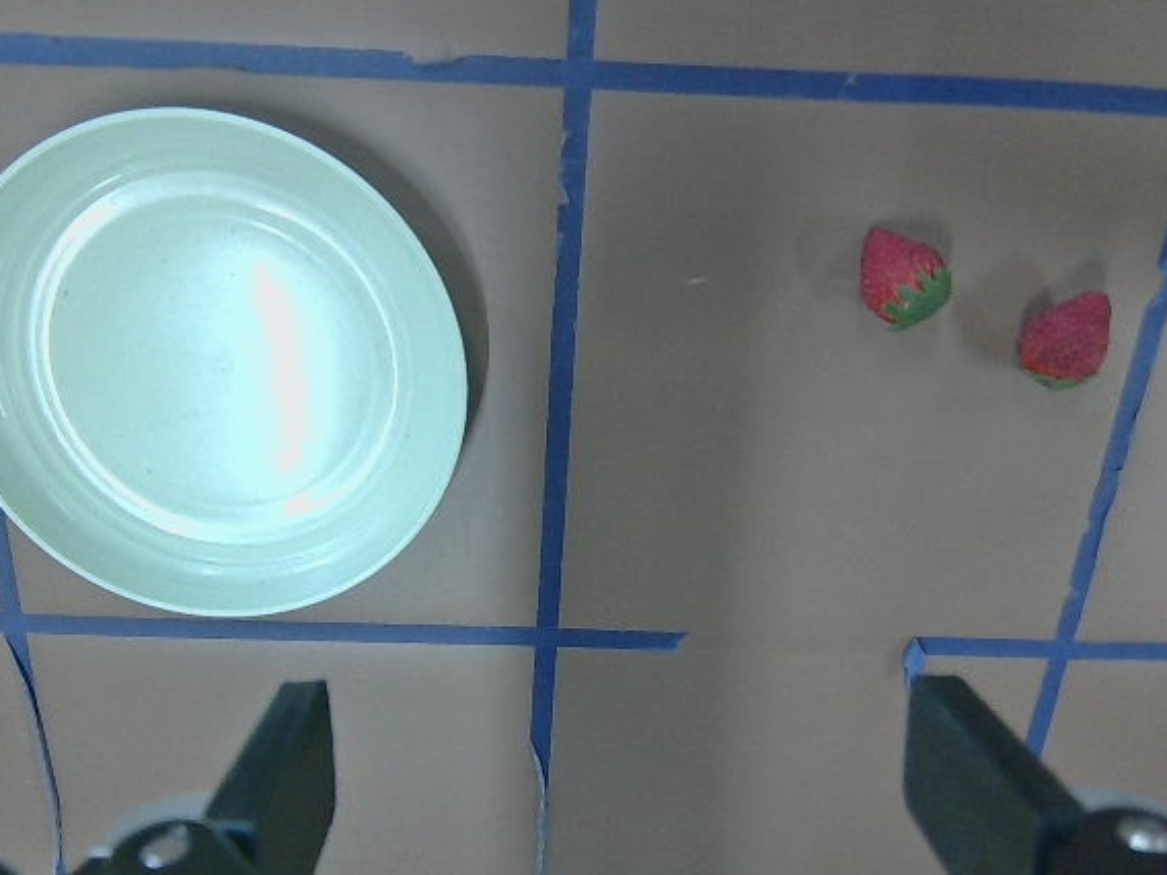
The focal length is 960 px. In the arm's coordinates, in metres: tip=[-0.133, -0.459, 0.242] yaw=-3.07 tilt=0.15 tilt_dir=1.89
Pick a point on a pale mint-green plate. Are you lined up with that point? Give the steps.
Pale mint-green plate: at (200, 352)
Going straight down, the gripper lands at: (567, 357)
Gap right in the picture ≈ -0.145 m
Gap up in the picture ≈ 0.007 m
Picture right, in the arm's axes = (cos(yaw), sin(yaw)) = (cos(-3.07), sin(-3.07)) = (-0.997, -0.072)
Picture up, in the arm's axes = (-sin(yaw), cos(yaw)) = (0.072, -0.997)
Move = gap right × picture right + gap up × picture up = -0.145 × (-0.997, -0.072) + 0.007 × (0.072, -0.997) = (0.145, 0.003) m
New position = tip + move = (-0.133, -0.459) + (0.145, 0.003) = (0.012, -0.456) m
Length of the move = √(0.145² + 0.003²) = 0.145 m
Lined up (within 0.02 m)? 0.145 ≥ 0.02, so no
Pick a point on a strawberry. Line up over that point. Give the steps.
Strawberry: at (905, 274)
Going straight down, the gripper lands at: (567, 357)
Gap right in the picture ≈ 0.124 m
Gap up in the picture ≈ 0.035 m
Picture right, in the arm's axes = (cos(yaw), sin(yaw)) = (cos(-3.07), sin(-3.07)) = (-0.997, -0.072)
Picture up, in the arm's axes = (-sin(yaw), cos(yaw)) = (0.072, -0.997)
Move = gap right × picture right + gap up × picture up = 0.124 × (-0.997, -0.072) + 0.035 × (0.072, -0.997) = (-0.121, -0.044) m
New position = tip + move = (-0.133, -0.459) + (-0.121, -0.044) = (-0.254, -0.503) m
Length of the move = √((-0.121)² + (-0.044)²) = 0.129 m
Lined up to begin with (within 0.02 m)? 0.129 ≥ 0.02, so no
